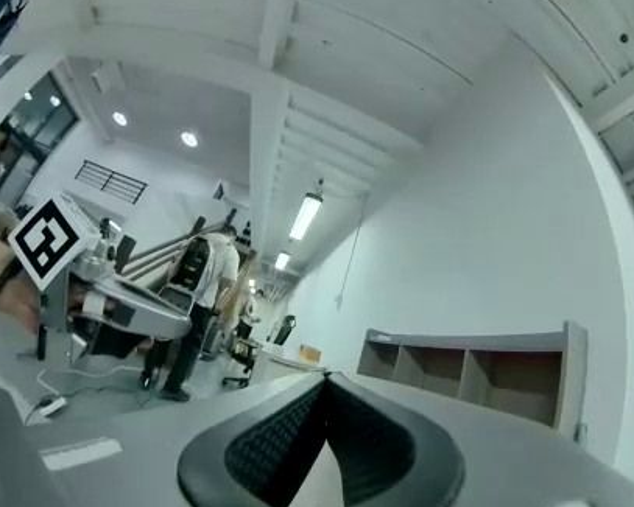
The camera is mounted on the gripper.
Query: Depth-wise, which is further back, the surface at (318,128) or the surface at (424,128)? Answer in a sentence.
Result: The surface at (318,128) is more distant.
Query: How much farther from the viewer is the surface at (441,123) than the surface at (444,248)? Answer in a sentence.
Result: The gap is 42 cm.
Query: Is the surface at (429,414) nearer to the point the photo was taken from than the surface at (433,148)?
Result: Yep.
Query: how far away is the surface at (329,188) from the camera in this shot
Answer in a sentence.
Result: The surface at (329,188) sits about 273 cm away.
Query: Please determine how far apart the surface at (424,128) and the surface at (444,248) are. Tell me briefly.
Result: roughly 113 cm
